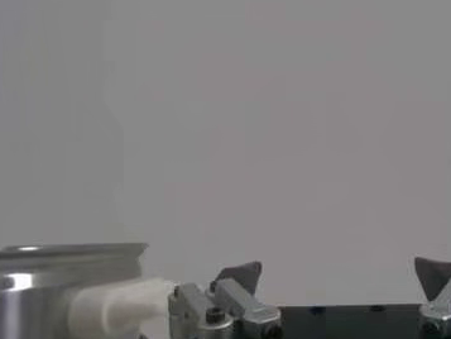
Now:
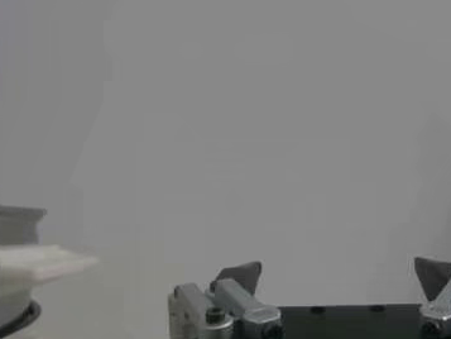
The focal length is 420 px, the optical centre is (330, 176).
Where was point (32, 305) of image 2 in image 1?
[142, 338]
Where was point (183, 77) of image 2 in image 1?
[248, 103]
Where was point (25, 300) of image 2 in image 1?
[137, 334]
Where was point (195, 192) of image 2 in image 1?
[269, 215]
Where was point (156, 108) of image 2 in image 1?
[224, 136]
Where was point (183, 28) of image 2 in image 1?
[243, 56]
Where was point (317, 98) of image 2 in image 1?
[380, 108]
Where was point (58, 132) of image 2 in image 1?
[138, 168]
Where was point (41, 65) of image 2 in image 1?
[117, 107]
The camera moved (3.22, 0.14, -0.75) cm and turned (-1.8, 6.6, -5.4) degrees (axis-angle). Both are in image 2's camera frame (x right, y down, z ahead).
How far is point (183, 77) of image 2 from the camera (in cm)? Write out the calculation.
Same point in image 1: (248, 103)
Lens distortion: small
With the camera's turn undone = (248, 103) rotated by (1.8, -6.6, 5.4) degrees = (204, 77)
Disparity in x = 204 − 183 = 21 px
Pixels from centre = 204 − 330 = -126 px
Depth = (focal length × move right − pixels from centre × move ahead) ÷ disparity = (420 × 3.22 − (-126) × (-0.75)) ÷ 21 = (1352.4 − 94.5) ÷ 21 = 1257.9 ÷ 21 = 59.9 cm
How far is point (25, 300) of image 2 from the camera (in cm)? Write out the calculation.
Same point in image 1: (137, 334)
Lens distortion: small
With the camera's turn undone = (137, 334) rotated by (1.8, -6.6, 5.4) degrees = (63, 307)
Disparity in x = 63 − 25 = 38 px
Pixels from centre = 63 − 330 = -267 px
Depth = (focal length × move right − pixels from centre × move ahead) ÷ disparity = (420 × 3.22 − (-267) × (-0.75)) ÷ 38 = (1352.4 − 200.25) ÷ 38 = 1152.15 ÷ 38 = 30.3 cm
